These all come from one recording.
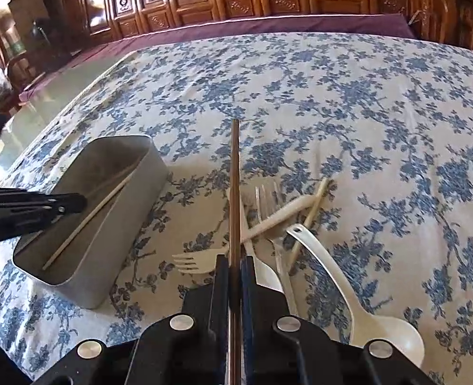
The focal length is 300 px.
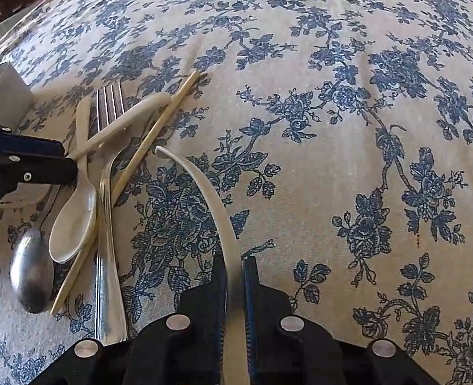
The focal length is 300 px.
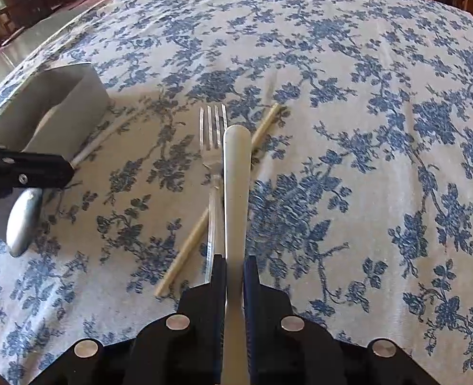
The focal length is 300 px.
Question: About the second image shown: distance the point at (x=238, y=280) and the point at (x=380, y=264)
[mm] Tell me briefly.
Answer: Around 67 millimetres.

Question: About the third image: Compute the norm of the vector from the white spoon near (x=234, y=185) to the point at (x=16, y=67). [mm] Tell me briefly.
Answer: Estimated: 710 millimetres.

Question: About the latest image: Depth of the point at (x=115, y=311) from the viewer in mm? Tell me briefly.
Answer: 176 millimetres from the camera.

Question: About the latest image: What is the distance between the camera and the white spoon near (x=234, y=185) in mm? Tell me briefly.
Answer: About 137 millimetres from the camera.

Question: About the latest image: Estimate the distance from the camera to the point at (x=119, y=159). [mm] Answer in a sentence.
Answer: It's roughly 257 millimetres from the lens.

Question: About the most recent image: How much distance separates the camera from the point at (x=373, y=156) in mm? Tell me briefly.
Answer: 220 millimetres, roughly.

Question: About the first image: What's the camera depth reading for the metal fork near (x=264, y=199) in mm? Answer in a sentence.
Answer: It's about 312 millimetres away.

